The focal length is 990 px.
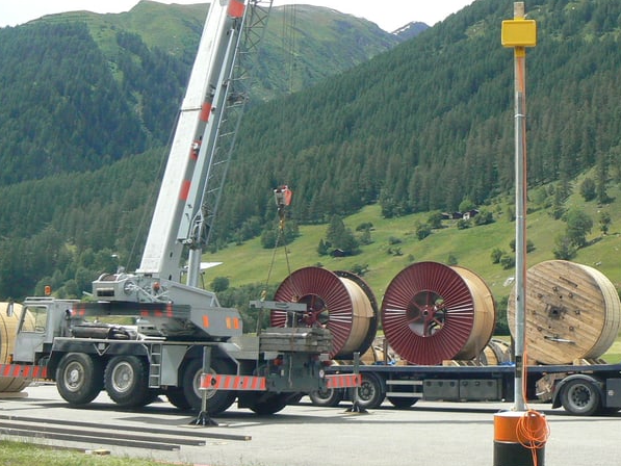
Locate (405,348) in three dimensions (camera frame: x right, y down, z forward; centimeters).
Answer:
(261, 319, 2713)

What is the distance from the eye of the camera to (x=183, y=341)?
23.1 m

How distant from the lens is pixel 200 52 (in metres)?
25.6

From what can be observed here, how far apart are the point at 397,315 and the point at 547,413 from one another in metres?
5.23

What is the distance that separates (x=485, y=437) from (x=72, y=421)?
7.87m

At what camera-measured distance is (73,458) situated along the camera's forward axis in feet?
43.6

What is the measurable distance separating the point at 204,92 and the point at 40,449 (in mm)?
12596

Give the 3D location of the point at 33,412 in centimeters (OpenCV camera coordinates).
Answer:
(-633, 411, 2311)

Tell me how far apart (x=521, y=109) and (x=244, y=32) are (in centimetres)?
1481

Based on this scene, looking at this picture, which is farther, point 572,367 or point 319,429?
point 572,367

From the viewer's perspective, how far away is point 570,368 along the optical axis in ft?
77.6

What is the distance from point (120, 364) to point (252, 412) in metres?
3.50

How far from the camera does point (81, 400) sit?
2417cm

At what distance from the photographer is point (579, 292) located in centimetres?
2510

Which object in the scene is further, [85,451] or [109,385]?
[109,385]

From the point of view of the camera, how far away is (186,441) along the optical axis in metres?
16.0

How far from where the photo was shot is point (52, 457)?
1341 cm

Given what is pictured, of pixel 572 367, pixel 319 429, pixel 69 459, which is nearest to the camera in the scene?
pixel 69 459

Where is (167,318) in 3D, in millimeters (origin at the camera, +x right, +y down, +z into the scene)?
(-3297, 1991, 23198)

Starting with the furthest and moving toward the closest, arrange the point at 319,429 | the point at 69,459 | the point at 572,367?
the point at 572,367, the point at 319,429, the point at 69,459

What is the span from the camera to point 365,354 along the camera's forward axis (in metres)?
29.8

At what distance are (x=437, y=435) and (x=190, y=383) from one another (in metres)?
6.41
